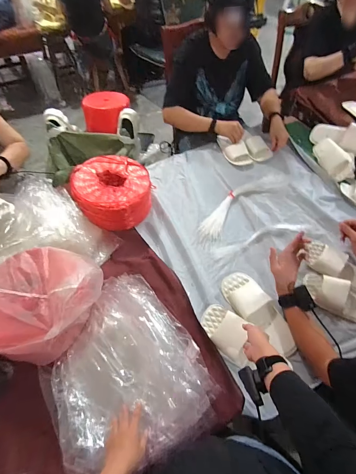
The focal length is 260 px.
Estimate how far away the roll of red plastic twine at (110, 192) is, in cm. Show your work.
Opposite edges: (68, 189), (152, 189)
True span ≈ 31.4 cm
Apparent span = 152 − 68 = 84 px
Distance = focal length × true span ÷ apparent span = 260 × 31.4 ÷ 84 = 97.2 cm
